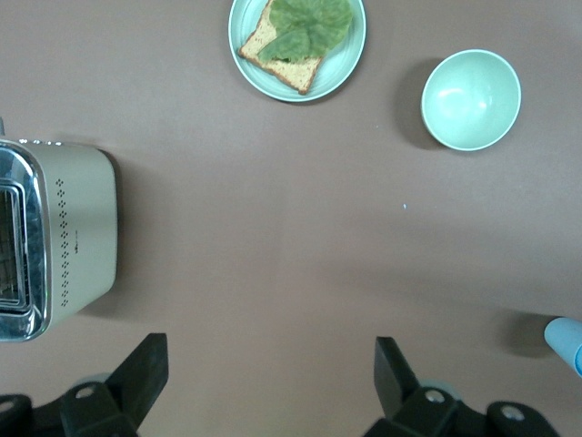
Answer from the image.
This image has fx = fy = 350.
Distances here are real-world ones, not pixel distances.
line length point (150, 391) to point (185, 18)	56 cm
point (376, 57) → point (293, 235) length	30 cm
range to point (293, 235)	58 cm
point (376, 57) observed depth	53 cm
